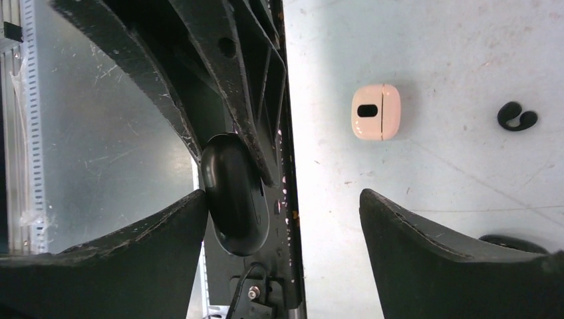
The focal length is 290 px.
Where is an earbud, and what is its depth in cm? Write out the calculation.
Position in the image: (511, 109)
Edge pixels: (510, 130), (521, 109)
Apparent size = sqrt((521 - 510)^2 + (130 - 109)^2) = 24 px
Real size ≈ 1.9 cm
Depth = focal length * real size / apparent size = 290 * 1.9 / 24 = 23.0 cm
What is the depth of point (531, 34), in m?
0.239
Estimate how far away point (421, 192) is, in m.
0.272
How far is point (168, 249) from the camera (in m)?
0.098
